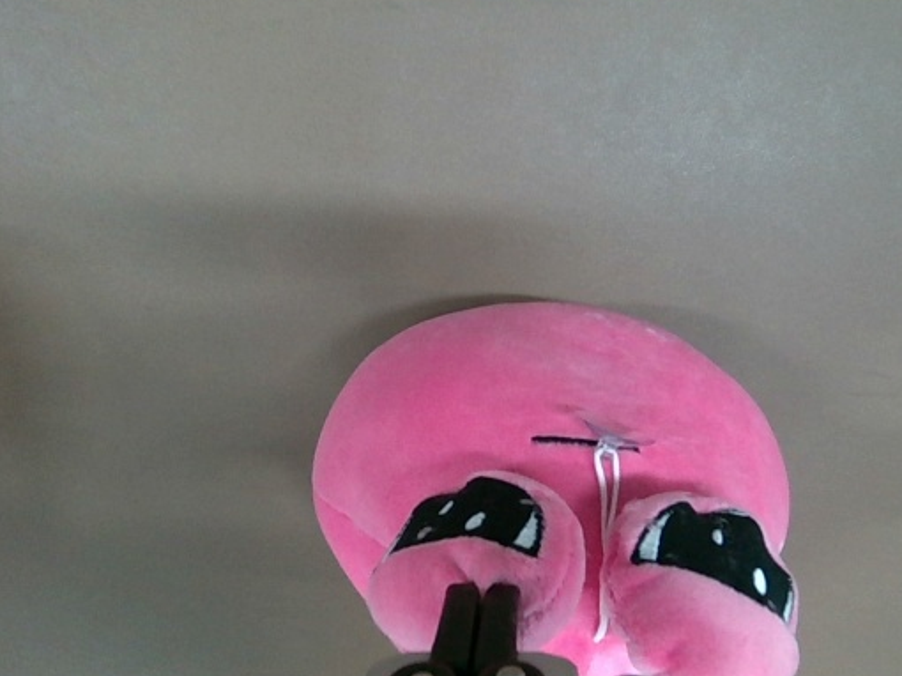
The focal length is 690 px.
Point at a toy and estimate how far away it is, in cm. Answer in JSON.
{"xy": [552, 475], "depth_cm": 20.6}
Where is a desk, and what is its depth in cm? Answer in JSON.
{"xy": [524, 121], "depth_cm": 29.7}
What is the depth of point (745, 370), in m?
0.329
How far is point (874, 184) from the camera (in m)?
0.304
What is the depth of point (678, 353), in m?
0.254
